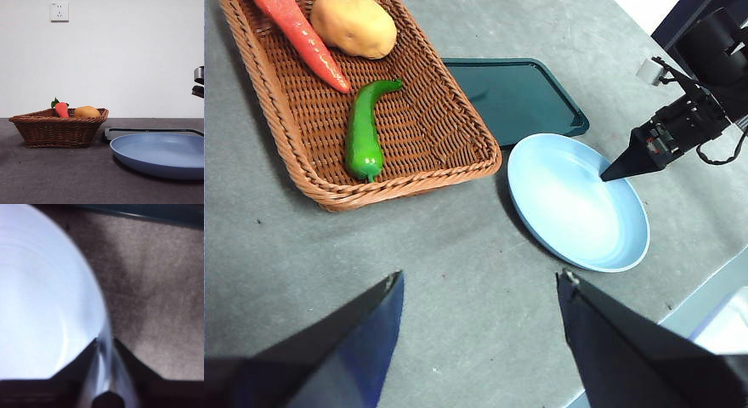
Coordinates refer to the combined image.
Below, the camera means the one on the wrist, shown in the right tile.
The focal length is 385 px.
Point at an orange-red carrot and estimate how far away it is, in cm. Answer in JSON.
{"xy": [306, 38], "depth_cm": 37.7}
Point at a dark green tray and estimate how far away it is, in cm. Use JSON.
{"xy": [514, 95], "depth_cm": 56.7}
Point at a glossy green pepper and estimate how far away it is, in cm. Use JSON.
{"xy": [363, 127], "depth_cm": 35.4}
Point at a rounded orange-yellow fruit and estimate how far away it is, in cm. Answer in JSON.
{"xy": [355, 26], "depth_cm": 40.7}
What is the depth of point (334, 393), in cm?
8.2
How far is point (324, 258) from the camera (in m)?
0.31
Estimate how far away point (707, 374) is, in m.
0.06
